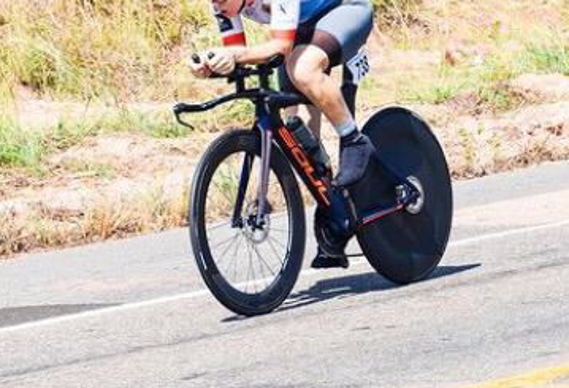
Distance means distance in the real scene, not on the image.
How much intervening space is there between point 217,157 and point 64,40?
16.7 m

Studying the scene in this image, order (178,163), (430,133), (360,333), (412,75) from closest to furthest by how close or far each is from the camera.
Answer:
(360,333), (430,133), (178,163), (412,75)

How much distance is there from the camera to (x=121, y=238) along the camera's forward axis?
21976mm

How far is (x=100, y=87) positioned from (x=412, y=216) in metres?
14.2

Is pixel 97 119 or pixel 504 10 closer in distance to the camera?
pixel 97 119

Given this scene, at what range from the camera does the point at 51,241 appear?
2190 cm

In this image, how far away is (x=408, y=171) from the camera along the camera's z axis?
680 inches

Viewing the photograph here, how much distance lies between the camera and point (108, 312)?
54.2ft

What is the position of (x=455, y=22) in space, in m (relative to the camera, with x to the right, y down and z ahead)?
(1.73, -1.73, 35.29)

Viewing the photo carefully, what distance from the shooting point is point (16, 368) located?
14302mm

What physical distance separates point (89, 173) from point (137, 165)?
74cm

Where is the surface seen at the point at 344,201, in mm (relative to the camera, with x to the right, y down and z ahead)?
(281, 37, 16299)

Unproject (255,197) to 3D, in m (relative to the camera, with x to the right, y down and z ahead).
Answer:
(-0.13, 0.01, 15.78)

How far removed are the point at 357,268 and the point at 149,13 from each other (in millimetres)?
15447

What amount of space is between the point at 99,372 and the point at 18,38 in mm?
18028

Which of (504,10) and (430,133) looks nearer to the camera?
(430,133)

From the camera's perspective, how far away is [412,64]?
3298cm

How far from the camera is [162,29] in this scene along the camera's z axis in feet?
110

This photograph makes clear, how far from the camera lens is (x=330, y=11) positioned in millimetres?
16255

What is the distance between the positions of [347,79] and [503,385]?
482cm

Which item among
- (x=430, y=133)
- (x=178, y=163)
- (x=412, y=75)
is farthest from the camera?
(x=412, y=75)

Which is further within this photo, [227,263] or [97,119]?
[97,119]

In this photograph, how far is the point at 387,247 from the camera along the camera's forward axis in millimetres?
16661
